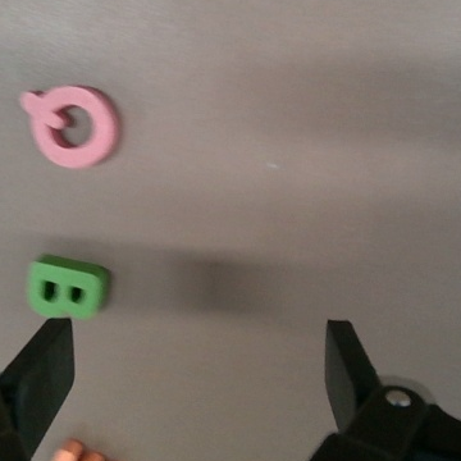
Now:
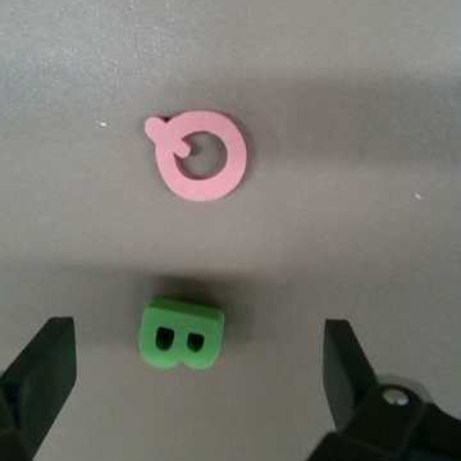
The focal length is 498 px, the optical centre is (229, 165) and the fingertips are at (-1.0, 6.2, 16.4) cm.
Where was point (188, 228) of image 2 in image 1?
[68, 192]
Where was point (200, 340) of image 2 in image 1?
[82, 293]
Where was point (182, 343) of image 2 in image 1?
[65, 296]
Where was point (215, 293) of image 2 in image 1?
[95, 250]
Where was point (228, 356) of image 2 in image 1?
[110, 308]
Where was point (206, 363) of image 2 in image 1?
[89, 314]
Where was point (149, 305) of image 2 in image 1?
[34, 260]
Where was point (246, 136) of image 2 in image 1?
[113, 109]
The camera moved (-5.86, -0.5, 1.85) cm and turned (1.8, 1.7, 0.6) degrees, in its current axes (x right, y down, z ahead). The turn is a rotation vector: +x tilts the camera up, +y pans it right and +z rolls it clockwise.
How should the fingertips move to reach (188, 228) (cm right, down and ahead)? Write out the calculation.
In image 1: (68, 192)
Lens distortion: small
Without the rotation = (68, 192) rotated by (-1.8, -1.7, -0.6) degrees = (52, 210)
Shift in x = 52 - 188 = -136 px
Pixels from centre = 52 - 229 = -177 px
Depth = (focal length * move right - pixels from centre * move ahead) / shift = (498 * (-5.86) - (-177) * 1.85) / (-136) = (-2918.28 - (-327.45)) / (-136) = -2590.83 / (-136) = 19.1 cm
Right of the camera = (x - centre x) * depth / focal length = (188 - 229) * 19.1 / 498 = -1.6 cm
Down from the camera = (y - centre y) * depth / focal length = (228 - 165) * 19.1 / 498 = 2.4 cm
Offset = (right, down, depth) - fingertips = (-1.6, 2.4, 19.1) - (-1.0, 6.2, 16.4) = (-0.6, -3.8, 2.7) cm
Between the fingers? no
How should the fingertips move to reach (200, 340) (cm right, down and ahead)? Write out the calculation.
In image 1: (82, 293)
Lens distortion: small
Without the rotation = (82, 293) rotated by (-1.8, -1.7, -0.6) degrees = (66, 313)
Shift in x = 66 - 200 = -134 px
Pixels from centre = 66 - 229 = -163 px
Depth = (focal length * move right - pixels from centre * move ahead) / shift = (498 * (-5.86) - (-163) * 1.85) / (-134) = (-2918.28 - (-301.55)) / (-134) = -2616.73 / (-134) = 19.5 cm
Right of the camera = (x - centre x) * depth / focal length = (200 - 229) * 19.5 / 498 = -1.1 cm
Down from the camera = (y - centre y) * depth / focal length = (340 - 165) * 19.5 / 498 = 6.9 cm
Offset = (right, down, depth) - fingertips = (-1.1, 6.9, 19.5) - (-1.0, 6.2, 16.4) = (-0.1, 0.7, 3.1) cm
Between the fingers? no
